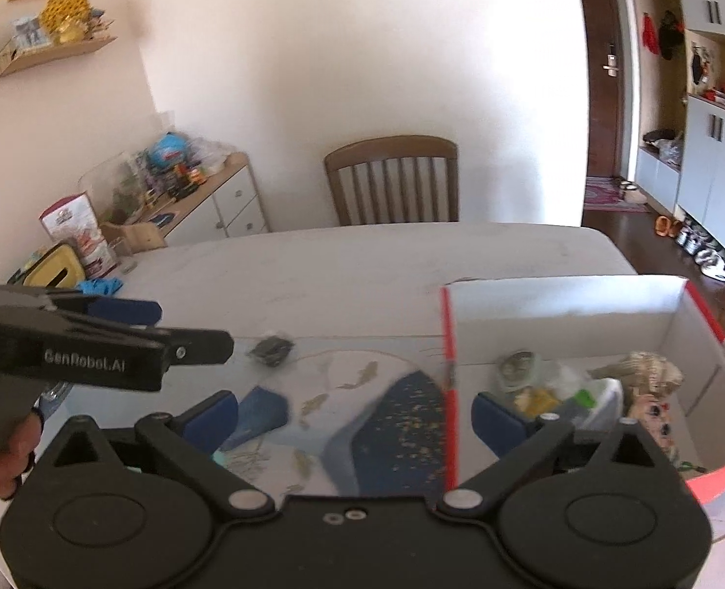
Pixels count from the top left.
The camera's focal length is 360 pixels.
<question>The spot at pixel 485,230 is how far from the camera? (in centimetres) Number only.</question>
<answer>60.4</answer>
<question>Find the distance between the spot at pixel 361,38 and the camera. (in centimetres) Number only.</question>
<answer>98.4</answer>
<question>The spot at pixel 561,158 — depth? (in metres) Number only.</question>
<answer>1.129</answer>
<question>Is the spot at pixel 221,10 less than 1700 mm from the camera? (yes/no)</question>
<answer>Yes</answer>
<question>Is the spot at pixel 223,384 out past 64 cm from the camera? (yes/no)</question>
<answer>No</answer>
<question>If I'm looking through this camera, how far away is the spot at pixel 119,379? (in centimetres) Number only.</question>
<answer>10.9</answer>
